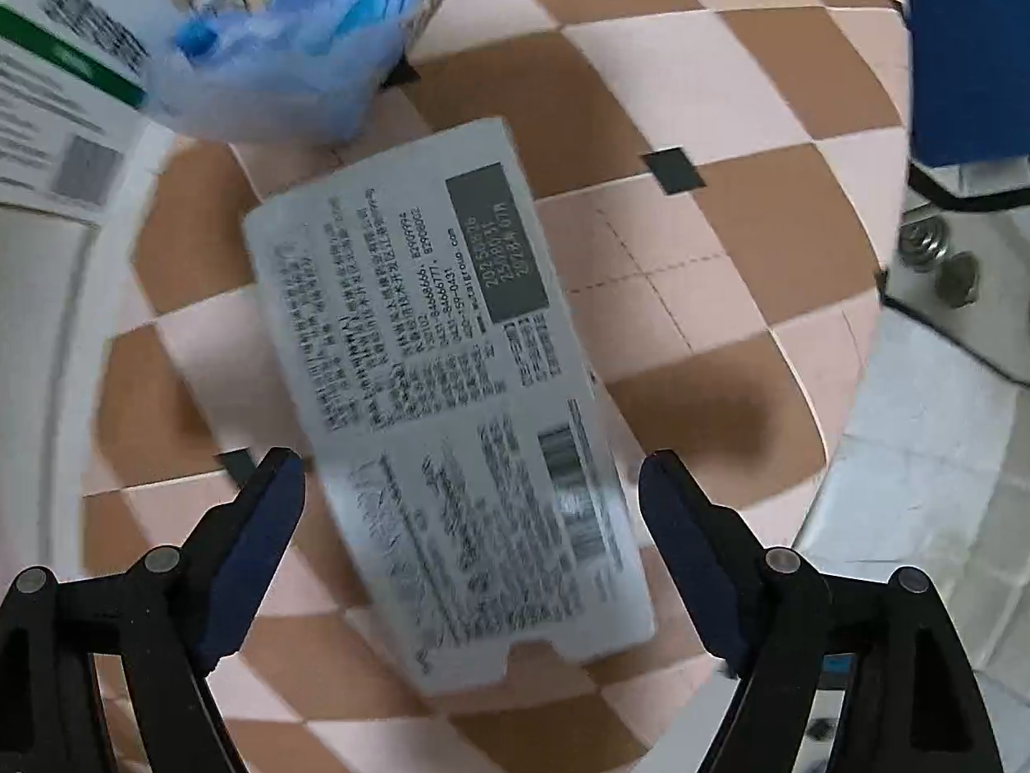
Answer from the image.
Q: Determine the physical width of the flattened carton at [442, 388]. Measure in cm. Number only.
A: 7.1
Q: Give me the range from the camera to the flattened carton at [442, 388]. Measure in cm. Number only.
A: 11.8
